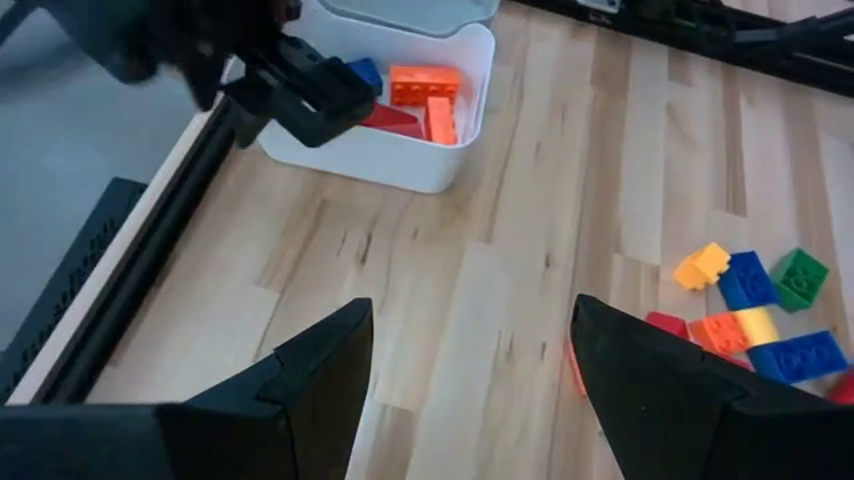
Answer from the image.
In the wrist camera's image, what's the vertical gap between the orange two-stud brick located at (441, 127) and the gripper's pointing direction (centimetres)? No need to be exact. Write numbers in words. up: two centimetres
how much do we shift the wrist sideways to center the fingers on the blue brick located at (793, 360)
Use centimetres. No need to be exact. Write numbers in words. right: twenty-eight centimetres
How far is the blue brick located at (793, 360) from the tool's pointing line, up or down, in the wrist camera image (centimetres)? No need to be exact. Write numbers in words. down: fifteen centimetres
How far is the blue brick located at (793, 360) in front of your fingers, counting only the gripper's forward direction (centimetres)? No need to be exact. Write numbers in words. nineteen centimetres
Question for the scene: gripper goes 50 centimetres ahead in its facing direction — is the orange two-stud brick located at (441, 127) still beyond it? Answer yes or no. no
